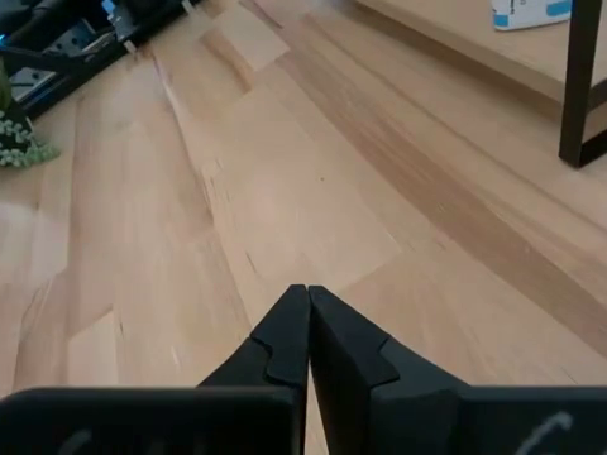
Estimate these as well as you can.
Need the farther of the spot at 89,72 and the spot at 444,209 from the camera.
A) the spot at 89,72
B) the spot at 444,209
A) the spot at 89,72
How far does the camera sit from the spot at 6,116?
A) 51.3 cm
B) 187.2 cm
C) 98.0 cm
A) 51.3 cm
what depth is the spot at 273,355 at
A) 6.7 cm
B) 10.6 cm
A) 6.7 cm
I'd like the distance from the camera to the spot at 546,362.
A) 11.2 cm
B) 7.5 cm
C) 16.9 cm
C) 16.9 cm
